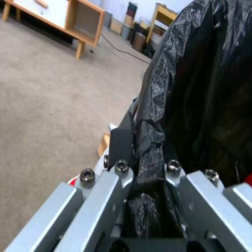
Query: Tell me the distance from the viewpoint to the black liner located at (219, 88). (in centimeters) Leave out the unit.
Result: 18.6
Query: Tell me the distance from the viewpoint to the spot at (121, 76). (in centimeters) Leave out the unit.
Result: 183.9
Query: Tell me the distance from the viewpoint to the spot at (240, 35). (in centimeters) Leave out the unit.
Result: 16.0
